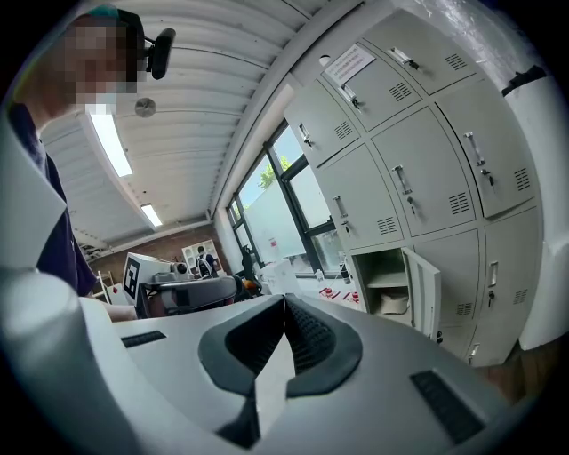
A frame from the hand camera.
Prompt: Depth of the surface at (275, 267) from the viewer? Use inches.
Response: 61.5 inches

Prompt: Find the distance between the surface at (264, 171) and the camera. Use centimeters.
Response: 216.4 centimeters

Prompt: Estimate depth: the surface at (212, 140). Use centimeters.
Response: 175.0 centimeters

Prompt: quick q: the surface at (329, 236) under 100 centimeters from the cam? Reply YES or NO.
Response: NO

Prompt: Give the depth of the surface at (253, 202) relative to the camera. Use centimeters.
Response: 266.6 centimeters

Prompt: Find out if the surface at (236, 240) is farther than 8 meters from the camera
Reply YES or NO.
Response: NO

